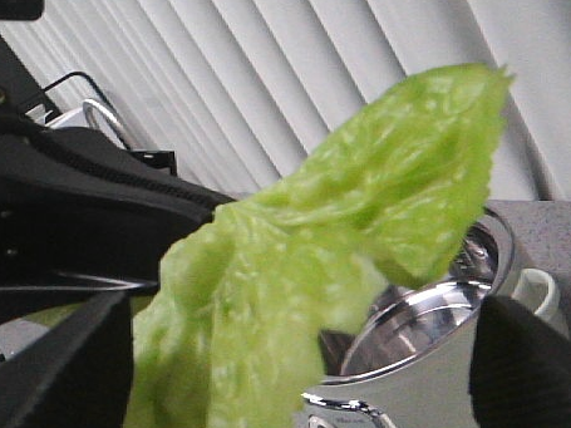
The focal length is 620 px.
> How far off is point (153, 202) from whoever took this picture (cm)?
16.8 cm
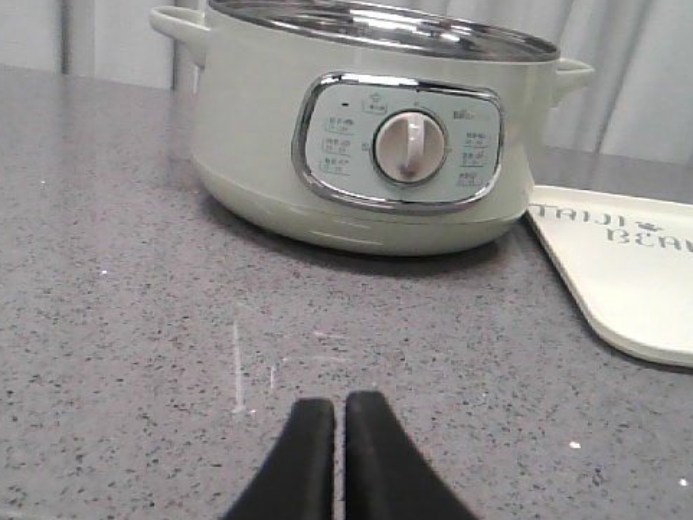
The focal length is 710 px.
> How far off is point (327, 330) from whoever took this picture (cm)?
37.0 cm
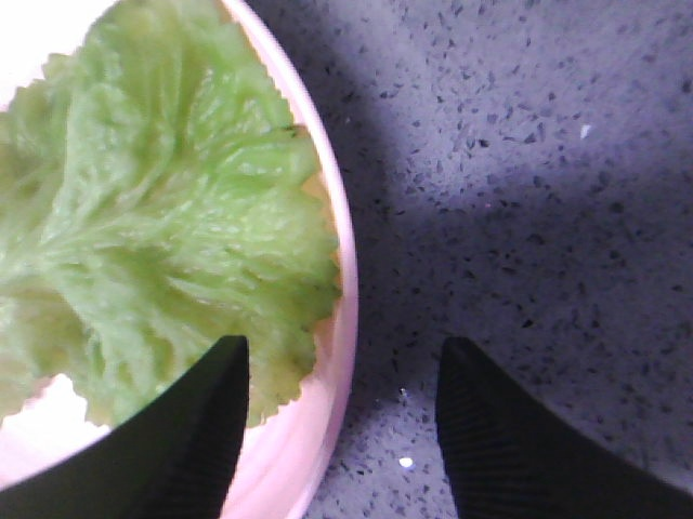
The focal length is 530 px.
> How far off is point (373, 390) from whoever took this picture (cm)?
14.2 cm
